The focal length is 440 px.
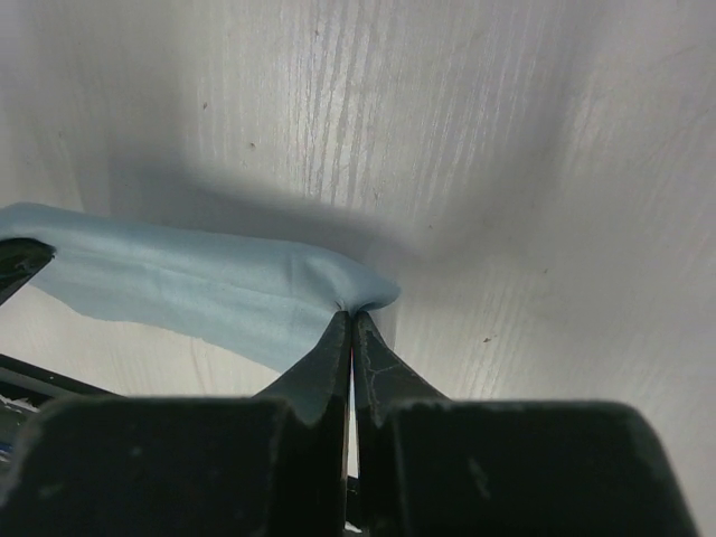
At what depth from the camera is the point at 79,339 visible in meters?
0.237

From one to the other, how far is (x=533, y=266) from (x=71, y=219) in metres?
0.154

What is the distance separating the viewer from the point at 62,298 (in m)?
0.183

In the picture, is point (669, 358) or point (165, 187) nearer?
point (669, 358)

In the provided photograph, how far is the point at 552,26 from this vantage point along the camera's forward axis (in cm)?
10.9

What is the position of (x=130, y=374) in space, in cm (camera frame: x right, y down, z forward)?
(-12.5, 5.7, 23.9)

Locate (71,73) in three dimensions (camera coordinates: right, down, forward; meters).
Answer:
(-0.104, -0.071, 0.157)

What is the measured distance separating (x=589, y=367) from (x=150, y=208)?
17.7cm

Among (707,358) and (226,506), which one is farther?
(707,358)

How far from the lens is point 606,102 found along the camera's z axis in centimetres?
11.3

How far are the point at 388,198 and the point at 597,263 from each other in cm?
6.8

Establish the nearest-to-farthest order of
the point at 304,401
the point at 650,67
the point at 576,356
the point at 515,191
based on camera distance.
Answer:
the point at 304,401 → the point at 650,67 → the point at 515,191 → the point at 576,356

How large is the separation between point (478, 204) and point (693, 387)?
0.314 ft

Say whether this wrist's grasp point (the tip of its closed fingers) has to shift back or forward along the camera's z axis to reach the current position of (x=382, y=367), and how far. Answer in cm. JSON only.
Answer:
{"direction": "back", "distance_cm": 5.5}

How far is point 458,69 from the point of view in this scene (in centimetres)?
12.0

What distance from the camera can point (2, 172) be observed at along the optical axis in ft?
0.628

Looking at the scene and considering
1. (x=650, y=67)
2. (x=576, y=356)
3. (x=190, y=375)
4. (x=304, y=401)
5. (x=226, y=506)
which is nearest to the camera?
(x=226, y=506)

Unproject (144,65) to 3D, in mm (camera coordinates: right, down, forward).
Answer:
(-72, -69, 147)

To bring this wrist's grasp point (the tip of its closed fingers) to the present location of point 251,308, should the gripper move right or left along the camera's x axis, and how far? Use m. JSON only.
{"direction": "left", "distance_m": 0.040}

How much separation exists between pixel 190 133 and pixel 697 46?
0.149 metres

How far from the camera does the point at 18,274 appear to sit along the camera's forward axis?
14.7cm

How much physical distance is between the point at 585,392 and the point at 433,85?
0.393 feet

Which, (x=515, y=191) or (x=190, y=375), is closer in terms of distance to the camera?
(x=515, y=191)

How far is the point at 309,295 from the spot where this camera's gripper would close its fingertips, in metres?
0.018

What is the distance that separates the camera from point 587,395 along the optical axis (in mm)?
158

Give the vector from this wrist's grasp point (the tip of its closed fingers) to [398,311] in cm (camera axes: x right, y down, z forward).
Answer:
(1.7, -0.1, 1.5)

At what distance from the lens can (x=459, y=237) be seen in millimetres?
143
